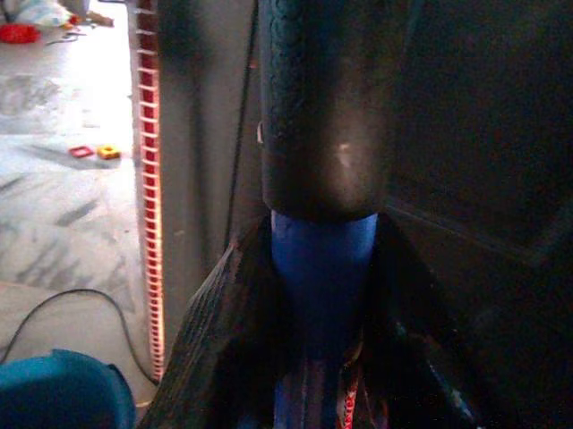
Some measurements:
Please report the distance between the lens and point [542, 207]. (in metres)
approx. 0.345m
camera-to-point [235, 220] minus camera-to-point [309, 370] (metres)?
approx. 0.438m
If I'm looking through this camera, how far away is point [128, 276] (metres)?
approx. 1.011m
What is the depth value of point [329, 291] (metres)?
approx. 0.068m
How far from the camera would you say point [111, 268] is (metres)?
approx. 1.024m
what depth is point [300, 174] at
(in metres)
approx. 0.060m
